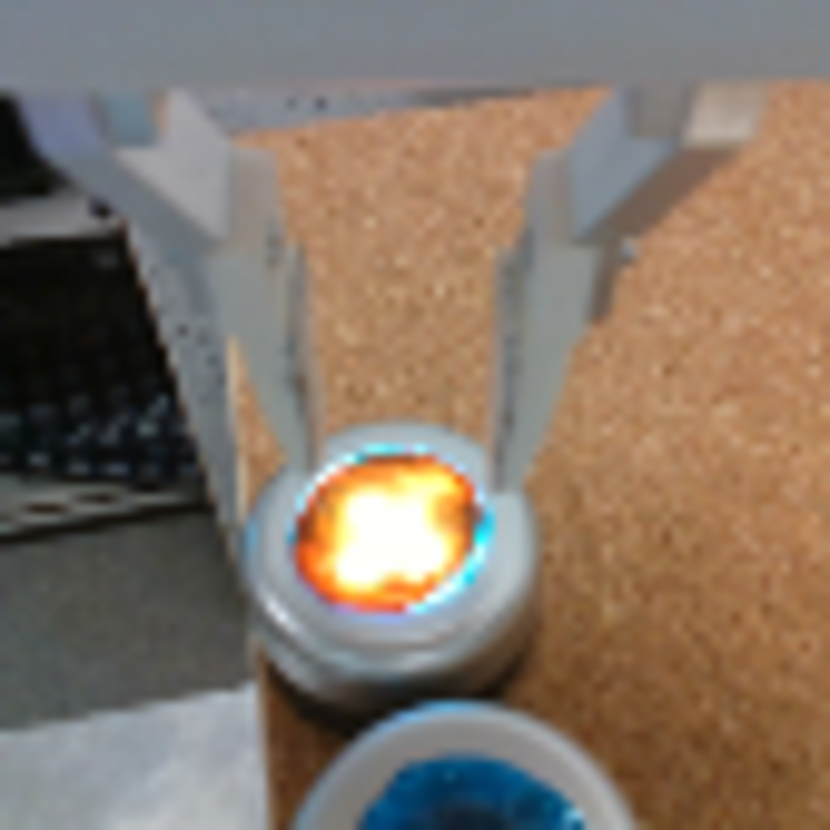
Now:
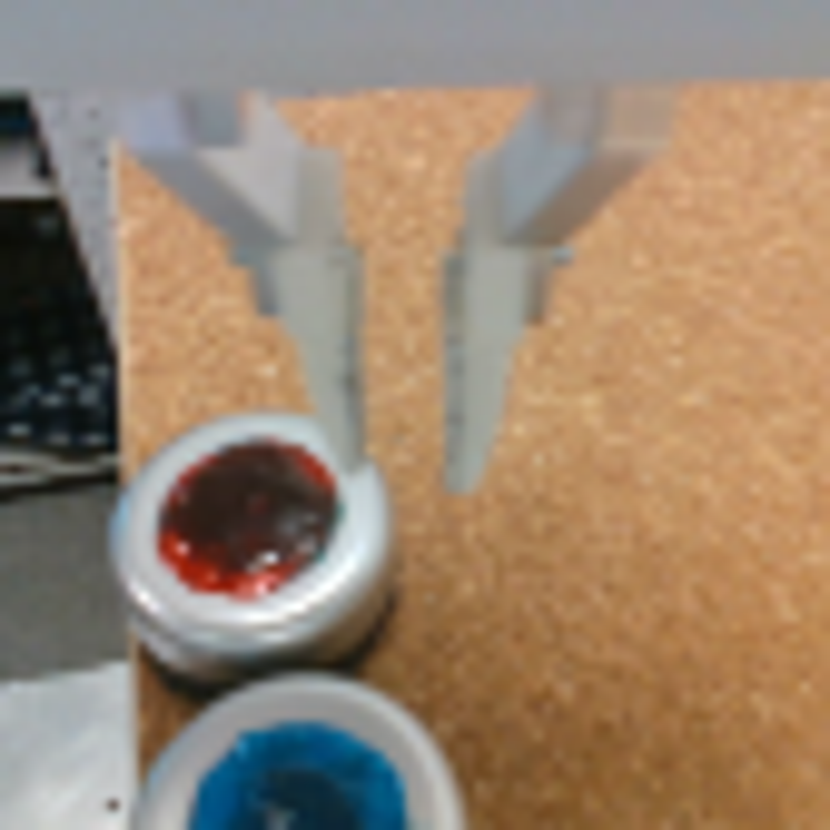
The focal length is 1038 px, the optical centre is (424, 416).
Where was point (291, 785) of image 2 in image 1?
[458, 822]
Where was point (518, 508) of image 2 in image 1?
[659, 526]
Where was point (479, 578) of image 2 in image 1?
[622, 600]
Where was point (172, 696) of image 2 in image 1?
[305, 726]
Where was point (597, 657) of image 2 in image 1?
[760, 686]
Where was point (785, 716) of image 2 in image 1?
out of view
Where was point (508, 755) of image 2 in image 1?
[670, 794]
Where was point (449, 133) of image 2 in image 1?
[557, 140]
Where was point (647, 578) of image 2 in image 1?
[807, 601]
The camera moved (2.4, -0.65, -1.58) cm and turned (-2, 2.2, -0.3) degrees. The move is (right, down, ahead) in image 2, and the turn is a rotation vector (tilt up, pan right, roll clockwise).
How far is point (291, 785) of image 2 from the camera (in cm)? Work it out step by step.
In image 1: (458, 822)
Lens distortion: small
Without the rotation = (458, 822) rotated by (2, -2.2, 0.3) degrees = (416, 781)
Shift in x = 416 - 291 = 125 px
Pixels from centre = 416 - 424 = -8 px
Depth = (focal length × move right - pixels from centre × move ahead) / shift = (1038 × 2.4 - (-8) × (-1.58)) / 125 = (2491.2 - 12.64) / 125 = 2478.56 / 125 = 19.8 cm
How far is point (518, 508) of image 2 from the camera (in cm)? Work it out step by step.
In image 1: (659, 526)
Lens distortion: small
Without the rotation = (659, 526) rotated by (2, -2.2, 0.3) degrees = (616, 490)
Shift in x = 616 - 518 = 98 px
Pixels from centre = 616 - 424 = 192 px
Depth = (focal length × move right - pixels from centre × move ahead) / shift = (1038 × 2.4 - 192 × (-1.58)) / 98 = (2491.2 - (-303.36)) / 98 = 2794.56 / 98 = 28.5 cm
